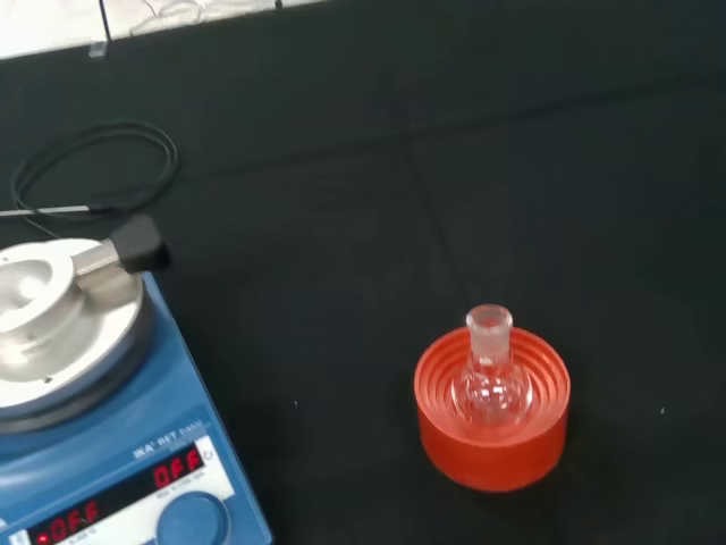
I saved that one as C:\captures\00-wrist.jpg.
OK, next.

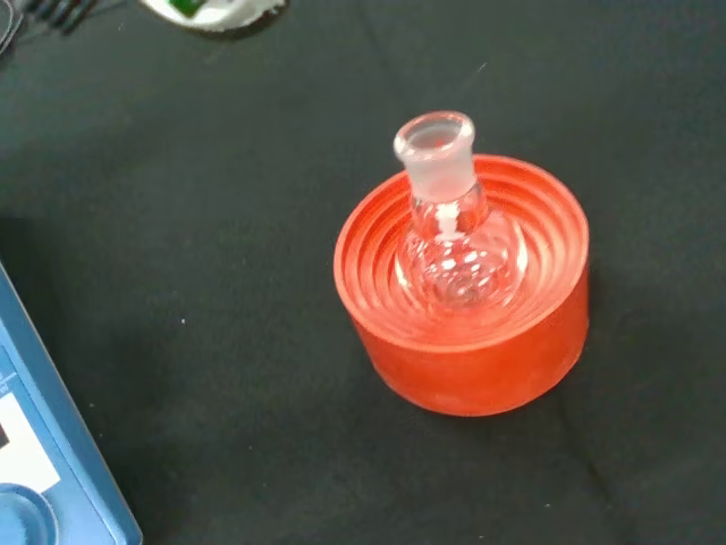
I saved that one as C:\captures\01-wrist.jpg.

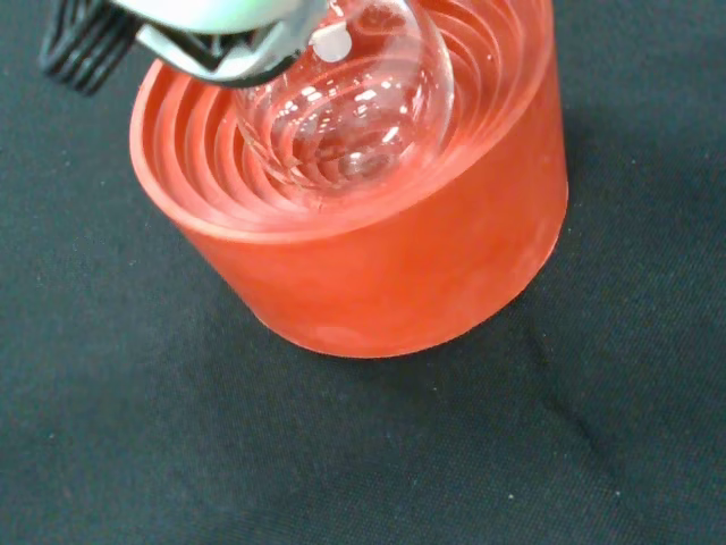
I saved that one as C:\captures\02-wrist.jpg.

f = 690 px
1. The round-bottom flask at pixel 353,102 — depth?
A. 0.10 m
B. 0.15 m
B. 0.15 m
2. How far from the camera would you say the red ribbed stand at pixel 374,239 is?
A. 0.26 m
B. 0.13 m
B. 0.13 m
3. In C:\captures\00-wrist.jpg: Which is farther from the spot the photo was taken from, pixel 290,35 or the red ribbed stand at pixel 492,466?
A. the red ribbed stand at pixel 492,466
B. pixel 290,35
B. pixel 290,35
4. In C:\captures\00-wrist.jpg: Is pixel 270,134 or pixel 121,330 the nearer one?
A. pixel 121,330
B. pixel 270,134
A. pixel 121,330
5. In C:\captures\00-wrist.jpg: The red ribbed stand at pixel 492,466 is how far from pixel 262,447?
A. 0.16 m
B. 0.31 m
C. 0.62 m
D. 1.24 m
A. 0.16 m
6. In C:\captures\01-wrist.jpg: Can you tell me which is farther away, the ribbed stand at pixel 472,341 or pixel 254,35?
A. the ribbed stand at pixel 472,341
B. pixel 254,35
B. pixel 254,35
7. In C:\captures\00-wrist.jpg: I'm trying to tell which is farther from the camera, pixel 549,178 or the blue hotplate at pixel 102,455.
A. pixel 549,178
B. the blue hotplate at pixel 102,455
A. pixel 549,178
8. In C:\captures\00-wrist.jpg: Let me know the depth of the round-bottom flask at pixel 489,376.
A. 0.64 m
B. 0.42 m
B. 0.42 m
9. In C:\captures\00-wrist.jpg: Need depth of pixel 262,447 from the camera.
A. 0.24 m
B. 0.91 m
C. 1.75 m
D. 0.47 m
D. 0.47 m
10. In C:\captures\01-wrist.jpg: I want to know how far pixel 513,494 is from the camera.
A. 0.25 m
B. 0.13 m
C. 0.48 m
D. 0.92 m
A. 0.25 m
